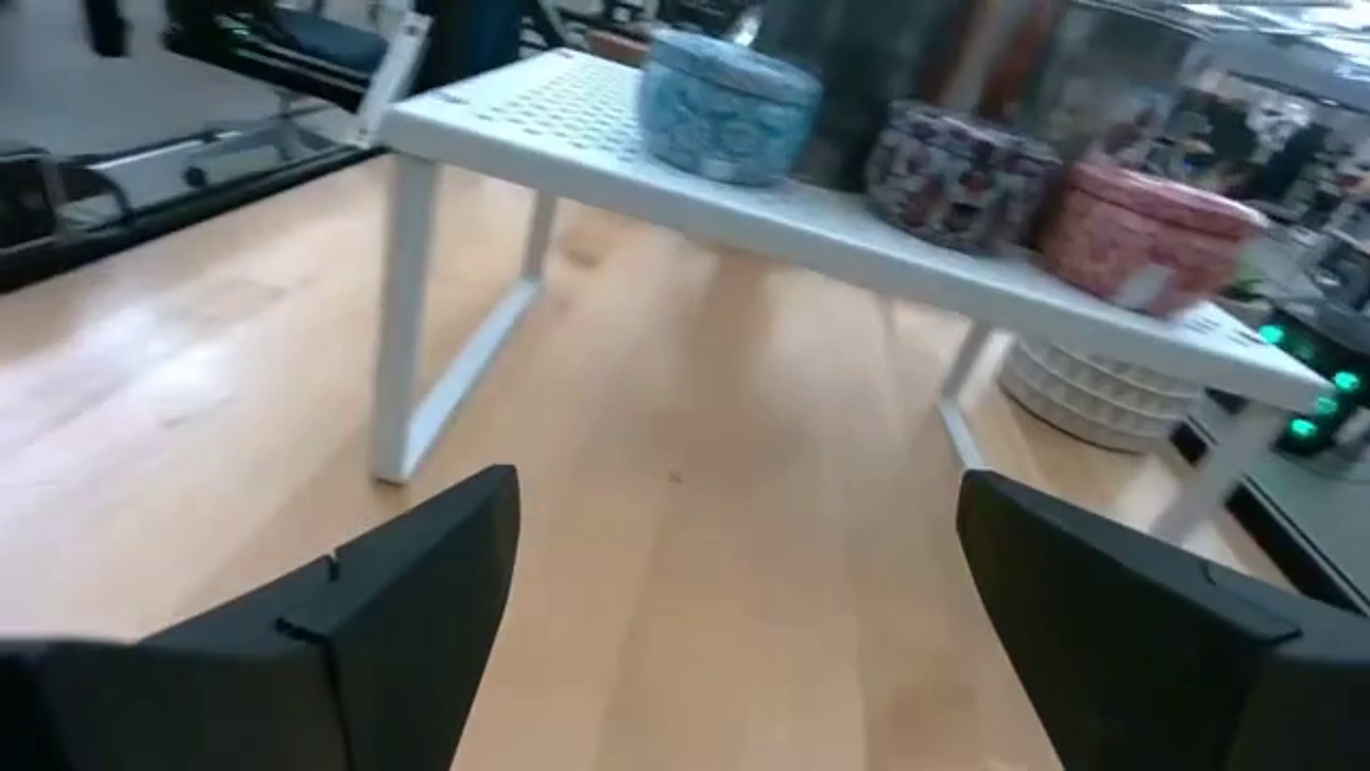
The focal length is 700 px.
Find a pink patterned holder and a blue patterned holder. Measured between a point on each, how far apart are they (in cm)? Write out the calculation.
Pink patterned holder: at (1144, 236), depth: about 22.4 cm
Blue patterned holder: at (724, 99), depth: about 21.9 cm
Offset across the image: about 14.3 cm
Depth offset = 22.4 - 21.9 = 0.5 cm
Total distance = sqrt(offset across the image^2 + depth offset^2) = sqrt(14.3^2 + 0.5^2) = 14.3 cm
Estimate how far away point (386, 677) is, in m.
0.07
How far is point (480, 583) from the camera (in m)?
0.09
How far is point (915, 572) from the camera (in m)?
0.33
